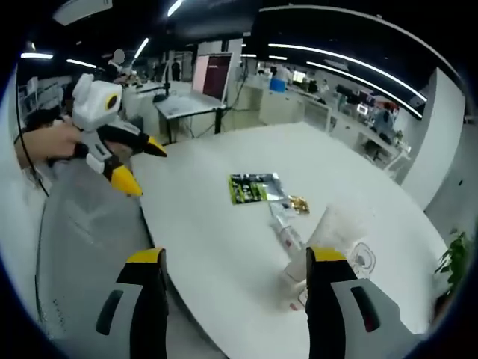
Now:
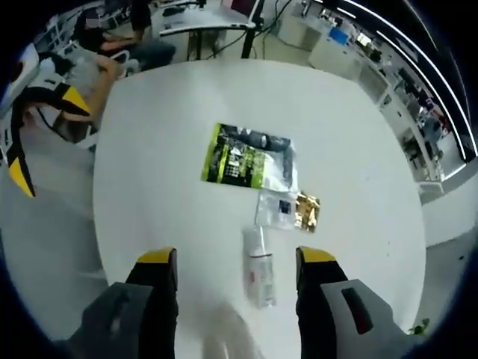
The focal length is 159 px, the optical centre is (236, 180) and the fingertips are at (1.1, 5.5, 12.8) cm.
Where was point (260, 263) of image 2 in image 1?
[288, 230]
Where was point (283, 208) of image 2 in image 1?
[285, 207]
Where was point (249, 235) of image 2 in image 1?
[275, 225]
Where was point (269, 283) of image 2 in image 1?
[298, 239]
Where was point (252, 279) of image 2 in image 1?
[288, 243]
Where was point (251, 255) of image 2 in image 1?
[280, 232]
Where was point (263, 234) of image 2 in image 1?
[280, 219]
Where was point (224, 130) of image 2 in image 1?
[233, 177]
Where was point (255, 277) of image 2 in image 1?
[290, 240]
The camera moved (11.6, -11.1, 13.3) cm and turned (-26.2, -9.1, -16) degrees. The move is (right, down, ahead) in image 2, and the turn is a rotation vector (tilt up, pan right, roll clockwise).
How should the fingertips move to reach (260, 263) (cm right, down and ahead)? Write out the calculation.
Same point in image 1: (288, 230)
Lens distortion: significant, but it mostly cancels in the depth
With the camera's turn undone = (288, 230) rotated by (26.2, 9.1, 16) degrees = (308, 173)
Shift in y = 173 - 263 = -90 px
Pixels from centre = 173 - 180 = -7 px
Depth = (focal length × move down - pixels from centre × move ahead) / shift = (159 × (-11.1) - (-7) × 13.3) / (-90) = (-1764.9 - (-93.1)) / (-90) = -1671.8 / (-90) = 18.6 cm
Right of the camera ≈ 3.2 cm
Down from the camera ≈ 10.9 cm
Offset = (right, down, depth) - fingertips = (3.2, 10.9, 18.6) - (1.1, 5.5, 12.8) = (2.1, 5.4, 5.8) cm
Would closing now pinch that exact spot? no
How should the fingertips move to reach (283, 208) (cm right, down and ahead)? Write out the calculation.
Same point in image 1: (285, 207)
Lens distortion: small
With the camera's turn undone = (285, 207) rotated by (26.2, 9.1, 16) degrees = (315, 151)
Shift in y = 151 - 208 = -57 px
Pixels from centre = 151 - 180 = -29 px
Depth = (focal length × move down - pixels from centre × move ahead) / shift = (159 × (-11.1) - (-29) × 13.3) / (-57) = (-1764.9 - (-385.7)) / (-57) = -1379.2 / (-57) = 24.2 cm
Right of the camera ≈ 7.6 cm
Down from the camera ≈ 4.4 cm
Offset = (right, down, depth) - fingertips = (7.6, 4.4, 24.2) - (1.1, 5.5, 12.8) = (6.5, -1.1, 11.4) cm
Would closing now pinch that exact spot? no
